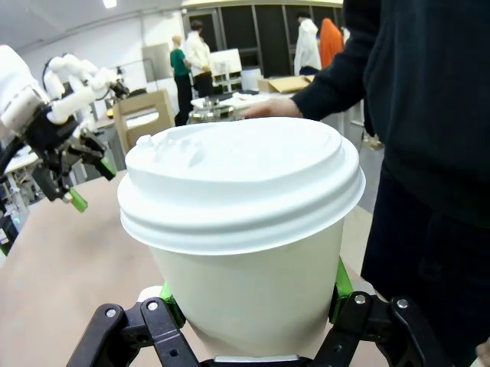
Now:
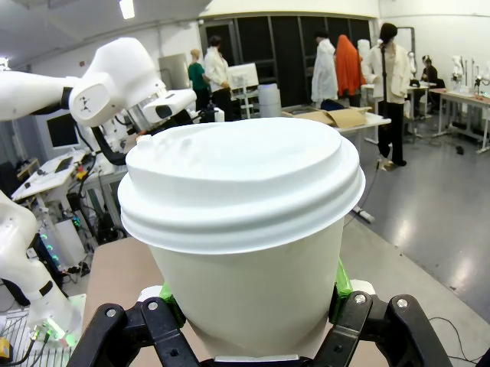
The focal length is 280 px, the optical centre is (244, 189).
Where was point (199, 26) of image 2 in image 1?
[182, 15]
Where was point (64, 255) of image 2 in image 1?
hidden
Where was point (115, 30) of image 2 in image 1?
[98, 21]
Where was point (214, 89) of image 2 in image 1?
[195, 74]
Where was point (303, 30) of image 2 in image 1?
[288, 19]
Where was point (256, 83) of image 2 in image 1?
[239, 69]
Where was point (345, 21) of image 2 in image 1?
[331, 9]
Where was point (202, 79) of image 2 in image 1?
[183, 65]
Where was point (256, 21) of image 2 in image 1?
[239, 10]
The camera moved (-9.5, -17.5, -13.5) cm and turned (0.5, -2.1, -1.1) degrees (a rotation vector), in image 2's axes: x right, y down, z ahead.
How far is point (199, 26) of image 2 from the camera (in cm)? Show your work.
Same point in image 1: (182, 15)
Lens distortion: too large to triangulate
Depth by eye ≈ 539.0 cm
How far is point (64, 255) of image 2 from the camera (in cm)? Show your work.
Same point in image 1: hidden, so can't triangulate
Depth by eye ≈ 201.2 cm
